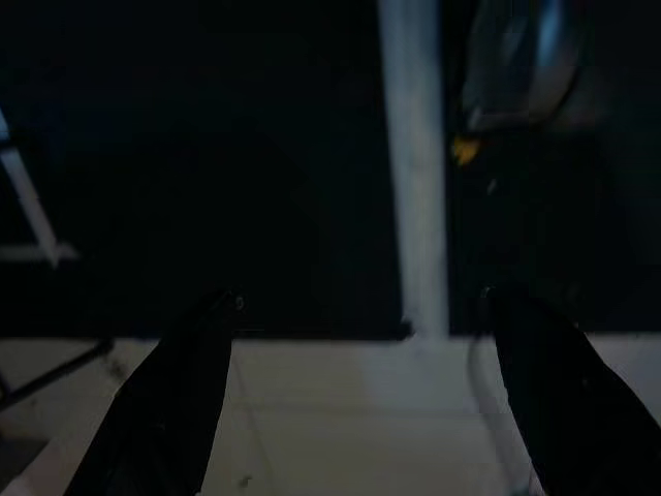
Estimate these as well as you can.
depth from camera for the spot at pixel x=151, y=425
That's 6.6 centimeters.
